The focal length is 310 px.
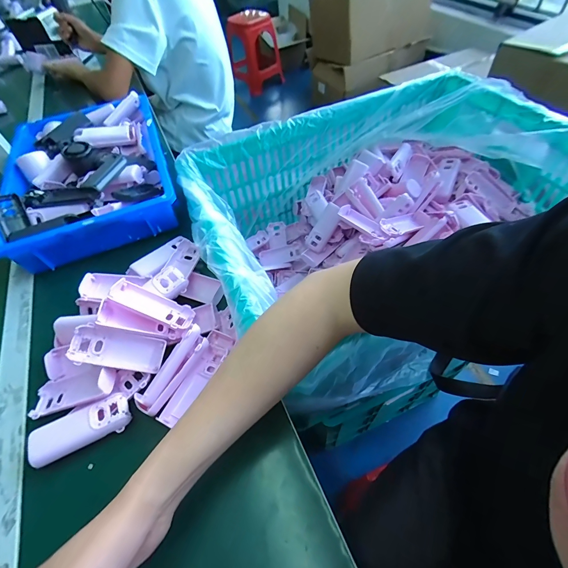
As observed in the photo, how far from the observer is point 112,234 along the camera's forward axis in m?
0.518

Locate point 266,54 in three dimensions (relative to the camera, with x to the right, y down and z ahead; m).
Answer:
(-0.135, -1.733, 2.341)

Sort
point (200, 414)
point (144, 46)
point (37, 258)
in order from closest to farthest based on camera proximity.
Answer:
point (200, 414) < point (37, 258) < point (144, 46)

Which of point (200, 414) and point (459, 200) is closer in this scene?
point (200, 414)

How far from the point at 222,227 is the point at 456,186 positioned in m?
0.524

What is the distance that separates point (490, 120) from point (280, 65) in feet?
7.427

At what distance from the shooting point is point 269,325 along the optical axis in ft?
0.926

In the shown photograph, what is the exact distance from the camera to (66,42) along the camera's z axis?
1028mm

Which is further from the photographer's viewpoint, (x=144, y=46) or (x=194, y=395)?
(x=144, y=46)

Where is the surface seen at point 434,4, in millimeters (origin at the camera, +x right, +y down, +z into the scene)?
(1012, -1887, 2093)

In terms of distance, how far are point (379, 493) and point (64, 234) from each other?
638mm

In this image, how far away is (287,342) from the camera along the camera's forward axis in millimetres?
275

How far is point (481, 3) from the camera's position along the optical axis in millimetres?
1848

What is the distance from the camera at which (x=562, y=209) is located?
7.57 inches

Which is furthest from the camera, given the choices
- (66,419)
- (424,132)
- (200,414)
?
(424,132)

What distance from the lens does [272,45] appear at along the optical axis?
2268 mm

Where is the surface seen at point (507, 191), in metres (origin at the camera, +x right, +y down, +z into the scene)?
(0.459, -0.190, 0.638)

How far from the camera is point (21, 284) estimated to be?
0.525 m

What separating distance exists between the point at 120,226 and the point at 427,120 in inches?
26.11

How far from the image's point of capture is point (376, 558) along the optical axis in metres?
0.424

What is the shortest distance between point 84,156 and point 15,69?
3.507 ft

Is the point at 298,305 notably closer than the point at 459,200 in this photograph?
Yes

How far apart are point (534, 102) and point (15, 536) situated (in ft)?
3.213
